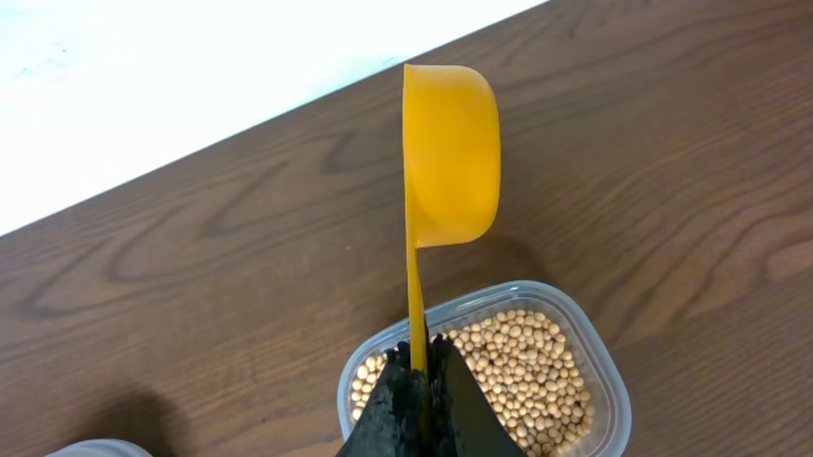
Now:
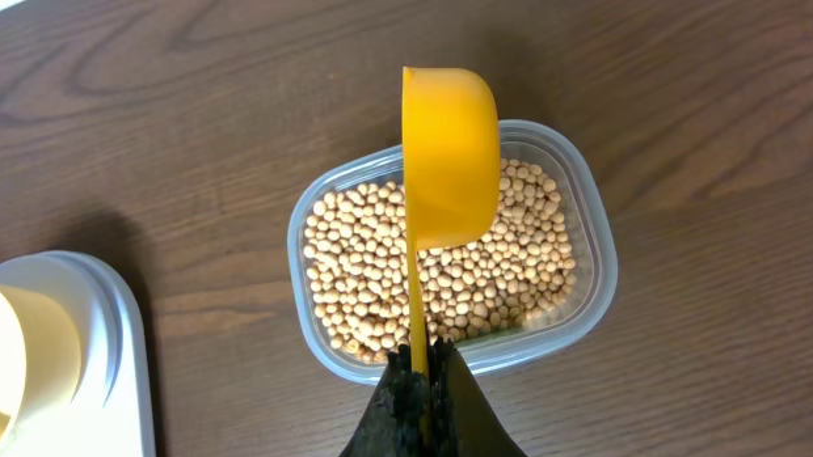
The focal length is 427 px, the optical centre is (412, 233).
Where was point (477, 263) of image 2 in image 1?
[505, 405]
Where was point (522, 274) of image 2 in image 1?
[546, 410]
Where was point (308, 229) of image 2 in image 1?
[354, 393]
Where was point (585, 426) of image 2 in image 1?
out of view
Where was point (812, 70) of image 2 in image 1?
[729, 211]
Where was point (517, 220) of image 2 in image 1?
[532, 361]
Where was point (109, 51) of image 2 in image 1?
[146, 242]
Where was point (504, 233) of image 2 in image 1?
[523, 375]
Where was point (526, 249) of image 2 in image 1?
[545, 386]
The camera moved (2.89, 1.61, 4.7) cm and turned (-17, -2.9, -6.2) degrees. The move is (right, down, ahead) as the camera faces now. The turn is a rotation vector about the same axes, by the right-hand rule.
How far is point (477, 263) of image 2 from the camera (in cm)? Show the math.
Match in image 1: (505, 405)
Lens distortion: small
Corrected for the turn = (505, 405) rotated by (17, 2.9, 6.2) degrees = (509, 281)
Shift in x = 509 - 477 = 32 px
Pixels from centre = 509 - 412 = 97 px
Depth = (focal length * move right - pixels from centre * move ahead) / shift = (427 * 2.89 - 97 * 4.7) / 32 = (1234.03 - 455.9) / 32 = 778.13 / 32 = 24.3 cm
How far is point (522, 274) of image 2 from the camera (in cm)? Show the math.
Match in image 1: (546, 410)
Lens distortion: small
Corrected for the turn = (546, 410) rotated by (17, 2.9, 6.2) degrees = (547, 289)
Shift in x = 547 - 522 = 25 px
Pixels from centre = 547 - 412 = 135 px
Depth = (focal length * move right - pixels from centre * move ahead) / shift = (427 * 2.89 - 135 * 4.7) / 25 = (1234.03 - 634.5) / 25 = 599.53 / 25 = 24.0 cm
